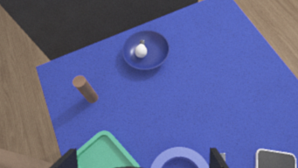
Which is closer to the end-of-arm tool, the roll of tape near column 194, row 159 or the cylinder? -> roll of tape
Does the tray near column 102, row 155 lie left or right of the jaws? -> left
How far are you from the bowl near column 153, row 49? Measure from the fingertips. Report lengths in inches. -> 15.2
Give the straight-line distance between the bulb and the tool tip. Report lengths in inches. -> 14.0
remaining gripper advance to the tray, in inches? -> 9.5
